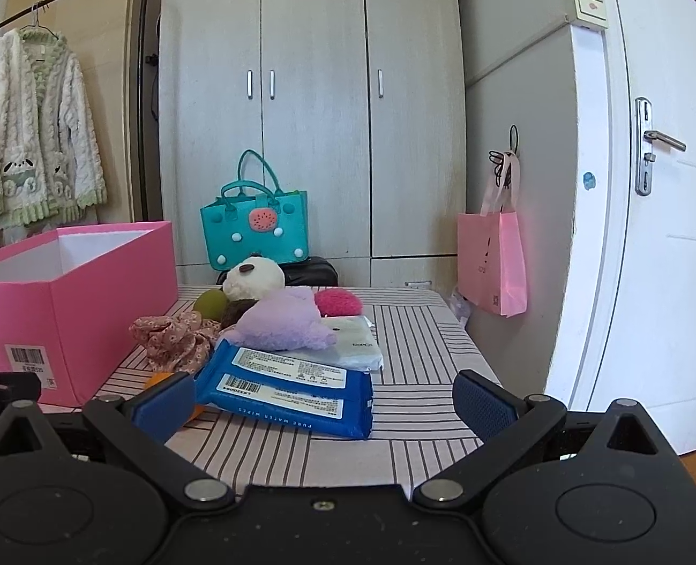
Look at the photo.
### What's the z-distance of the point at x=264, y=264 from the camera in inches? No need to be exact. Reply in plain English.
Roughly 17 inches from the viewpoint.

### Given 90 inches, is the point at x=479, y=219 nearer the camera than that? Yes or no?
yes

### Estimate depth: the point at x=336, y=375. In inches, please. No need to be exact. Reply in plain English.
Maybe 12 inches.

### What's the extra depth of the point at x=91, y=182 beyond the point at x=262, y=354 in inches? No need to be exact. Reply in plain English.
By about 30 inches.

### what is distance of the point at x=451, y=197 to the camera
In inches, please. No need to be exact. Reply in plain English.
It's 51 inches away.

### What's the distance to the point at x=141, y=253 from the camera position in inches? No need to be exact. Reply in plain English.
The camera is 15 inches from the point at x=141, y=253.

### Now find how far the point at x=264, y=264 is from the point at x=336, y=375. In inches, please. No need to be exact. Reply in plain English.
Somewhere around 7 inches.

